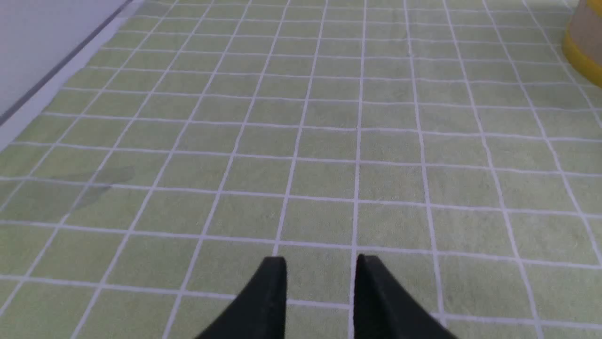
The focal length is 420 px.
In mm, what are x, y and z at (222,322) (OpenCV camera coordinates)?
(-15, 28, 81)

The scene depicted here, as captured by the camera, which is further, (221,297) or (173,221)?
(173,221)

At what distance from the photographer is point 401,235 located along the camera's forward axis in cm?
27.0

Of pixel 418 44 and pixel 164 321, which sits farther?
pixel 418 44

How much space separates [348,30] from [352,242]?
0.293 m

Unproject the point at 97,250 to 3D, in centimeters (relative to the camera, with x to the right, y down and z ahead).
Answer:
(-13.0, 4.7, 26.9)

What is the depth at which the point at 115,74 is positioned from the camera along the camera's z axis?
419mm

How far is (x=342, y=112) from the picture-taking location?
0.366 meters

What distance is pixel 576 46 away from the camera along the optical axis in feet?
1.339

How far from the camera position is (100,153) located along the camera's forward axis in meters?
0.335

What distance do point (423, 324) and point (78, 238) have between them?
0.841 feet

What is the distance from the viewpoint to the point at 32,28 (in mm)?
402

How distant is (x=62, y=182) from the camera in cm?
31.3

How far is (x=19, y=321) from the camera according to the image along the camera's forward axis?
0.770 ft

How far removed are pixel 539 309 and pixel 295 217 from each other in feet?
0.491

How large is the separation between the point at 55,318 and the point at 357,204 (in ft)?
0.628

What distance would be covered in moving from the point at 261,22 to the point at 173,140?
8.72 inches

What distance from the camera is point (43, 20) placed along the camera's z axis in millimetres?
414

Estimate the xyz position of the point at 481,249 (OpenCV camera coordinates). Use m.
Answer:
(0.109, 0.046, 0.261)

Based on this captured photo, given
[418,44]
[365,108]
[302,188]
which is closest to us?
[302,188]

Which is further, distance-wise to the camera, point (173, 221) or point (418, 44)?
point (418, 44)

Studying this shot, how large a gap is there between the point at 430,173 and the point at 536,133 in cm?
10.2

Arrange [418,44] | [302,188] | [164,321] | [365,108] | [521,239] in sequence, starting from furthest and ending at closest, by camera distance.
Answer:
1. [418,44]
2. [365,108]
3. [302,188]
4. [521,239]
5. [164,321]
